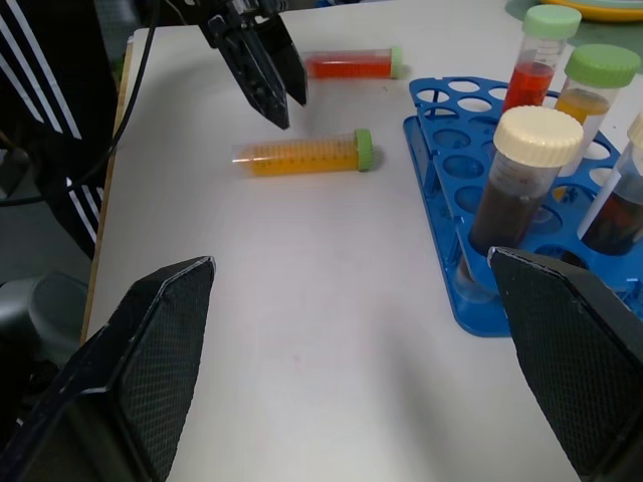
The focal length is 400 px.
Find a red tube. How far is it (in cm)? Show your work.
Pixel: (353, 65)
Opposite edges: (354, 51), (354, 78)
Apparent span = 78 − 51 = 27 px
Actual span ≈ 3.0 cm
Distance = focal length × actual span ÷ apparent span = 400 × 3.0 ÷ 27 = 44.4 cm
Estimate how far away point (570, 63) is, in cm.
22.3
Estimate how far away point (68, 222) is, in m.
0.94
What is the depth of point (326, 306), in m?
0.25
